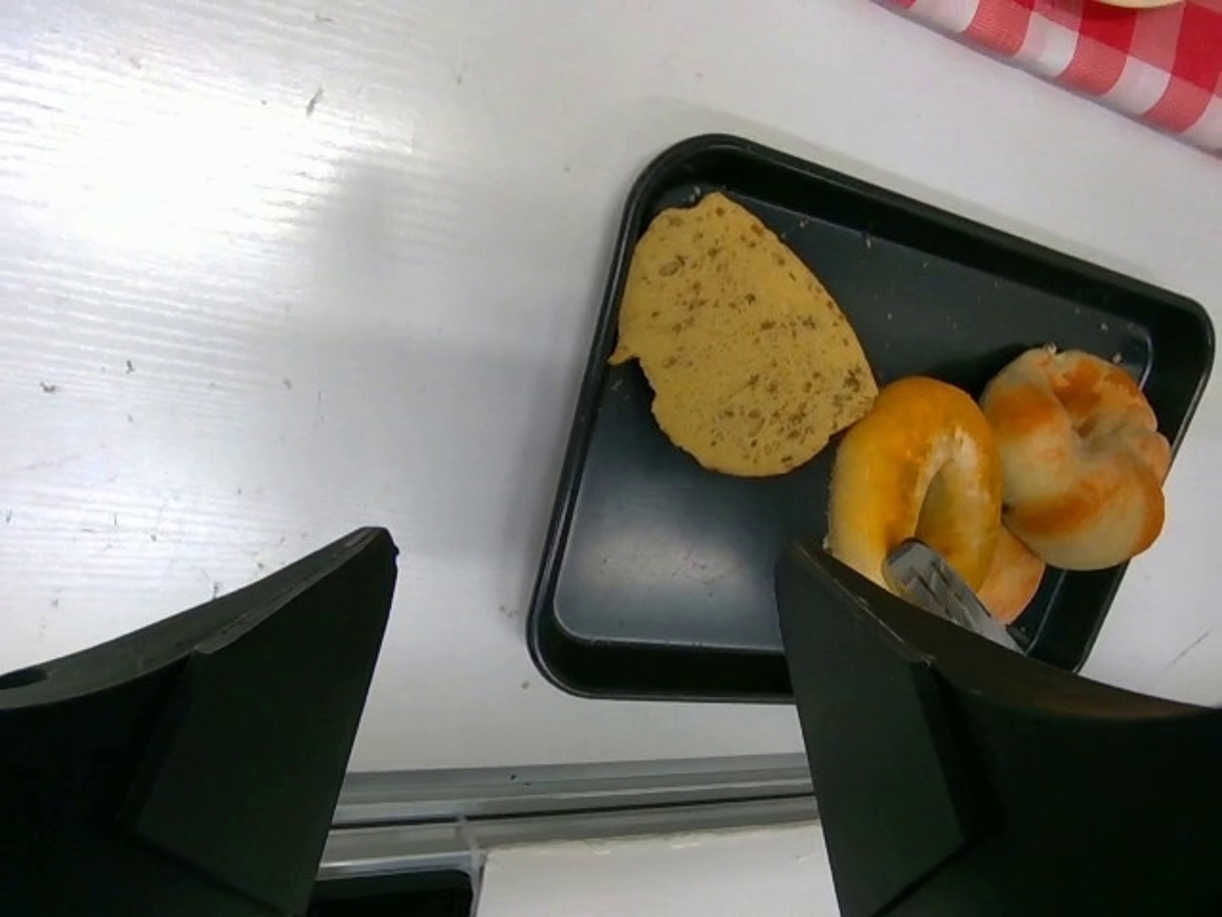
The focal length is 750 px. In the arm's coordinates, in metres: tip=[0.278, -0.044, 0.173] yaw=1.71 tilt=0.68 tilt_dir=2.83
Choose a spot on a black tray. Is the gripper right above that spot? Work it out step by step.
Black tray: pixel (652, 606)
Spot straight below the gripper: (461, 397)
Error right in the image ≈ 0.085 m
Error up in the image ≈ -0.107 m
Image right, in the arm's axes = (cos(yaw), sin(yaw)) = (cos(1.71), sin(1.71)) = (-0.139, 0.990)
Image up, in the arm's axes = (-sin(yaw), cos(yaw)) = (-0.990, -0.139)
Move = error right · image right + error up · image up = 0.085 · (-0.139, 0.990) + (-0.107) · (-0.990, -0.139) = (0.094, 0.099) m
New position = tip + move = (0.278, -0.044) + (0.094, 0.099) = (0.372, 0.055) m
Distance to move = √(0.094² + 0.099²) = 0.137 m
Lined up (within 0.02 m)? 0.137 ≥ 0.02, so no
